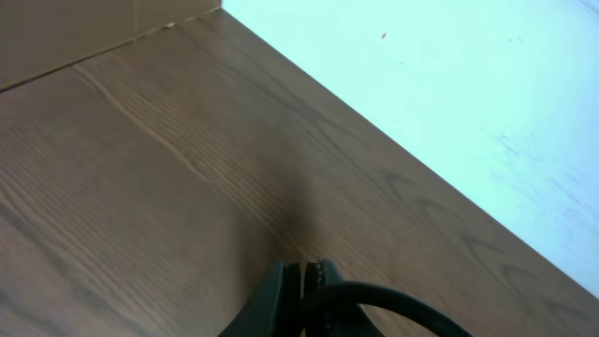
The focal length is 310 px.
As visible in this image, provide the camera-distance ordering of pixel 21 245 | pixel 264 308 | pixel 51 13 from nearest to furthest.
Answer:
pixel 264 308 → pixel 21 245 → pixel 51 13

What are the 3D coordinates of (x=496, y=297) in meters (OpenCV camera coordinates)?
(0.351, 0.232, 0.543)

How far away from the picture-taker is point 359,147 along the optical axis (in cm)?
61.5

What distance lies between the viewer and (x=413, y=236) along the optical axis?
21.48 inches

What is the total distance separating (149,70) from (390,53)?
1.416ft

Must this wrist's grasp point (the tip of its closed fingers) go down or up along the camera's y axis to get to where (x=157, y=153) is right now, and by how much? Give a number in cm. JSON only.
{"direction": "up", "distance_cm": 5.7}

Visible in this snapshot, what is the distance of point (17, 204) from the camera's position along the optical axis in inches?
14.06

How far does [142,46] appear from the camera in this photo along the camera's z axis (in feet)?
1.803

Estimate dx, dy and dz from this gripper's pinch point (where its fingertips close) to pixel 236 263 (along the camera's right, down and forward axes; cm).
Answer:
(-8.8, 9.5, 31.7)

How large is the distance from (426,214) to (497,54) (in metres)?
0.297

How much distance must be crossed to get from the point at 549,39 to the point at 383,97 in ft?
0.883

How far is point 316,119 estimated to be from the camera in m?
0.613

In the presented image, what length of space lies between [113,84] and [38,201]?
8.44 inches

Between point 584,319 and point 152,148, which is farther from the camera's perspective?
point 584,319

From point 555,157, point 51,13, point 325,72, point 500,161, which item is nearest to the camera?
point 51,13

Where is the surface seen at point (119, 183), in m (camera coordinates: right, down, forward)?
(-0.249, 0.019, 0.411)

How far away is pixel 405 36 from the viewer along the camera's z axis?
0.521 meters

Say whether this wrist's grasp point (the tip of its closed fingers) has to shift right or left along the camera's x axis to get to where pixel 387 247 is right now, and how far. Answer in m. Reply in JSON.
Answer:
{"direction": "right", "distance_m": 0.145}

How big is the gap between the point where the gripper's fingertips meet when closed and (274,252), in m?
0.357

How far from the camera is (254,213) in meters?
0.459

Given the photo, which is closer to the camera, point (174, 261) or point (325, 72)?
point (174, 261)

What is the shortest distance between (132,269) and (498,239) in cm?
66.3

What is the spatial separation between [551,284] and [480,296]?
0.208m

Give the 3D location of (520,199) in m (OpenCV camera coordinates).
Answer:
(0.431, 0.061, 0.592)

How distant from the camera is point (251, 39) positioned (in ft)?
2.199

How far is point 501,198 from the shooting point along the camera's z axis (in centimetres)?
61.2

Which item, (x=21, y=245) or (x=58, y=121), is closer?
(x=21, y=245)
